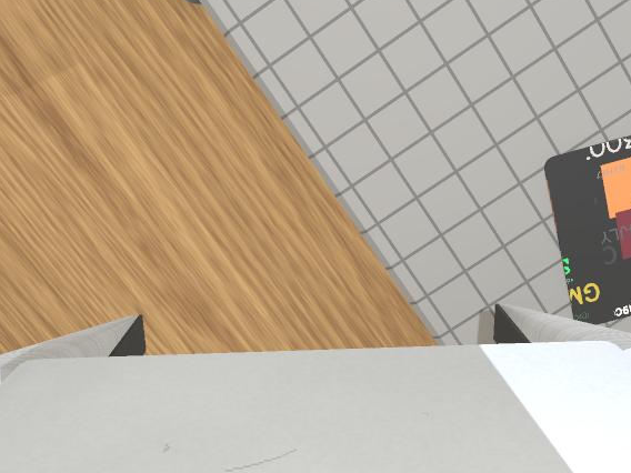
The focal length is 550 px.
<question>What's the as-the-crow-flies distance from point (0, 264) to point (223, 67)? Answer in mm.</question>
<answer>550 mm</answer>
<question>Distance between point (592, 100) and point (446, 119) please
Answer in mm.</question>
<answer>42 mm</answer>
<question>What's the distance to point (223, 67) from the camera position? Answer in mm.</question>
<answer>946 mm</answer>
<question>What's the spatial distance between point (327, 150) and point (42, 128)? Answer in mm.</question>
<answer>962 mm</answer>
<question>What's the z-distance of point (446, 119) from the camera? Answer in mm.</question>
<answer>153 mm</answer>
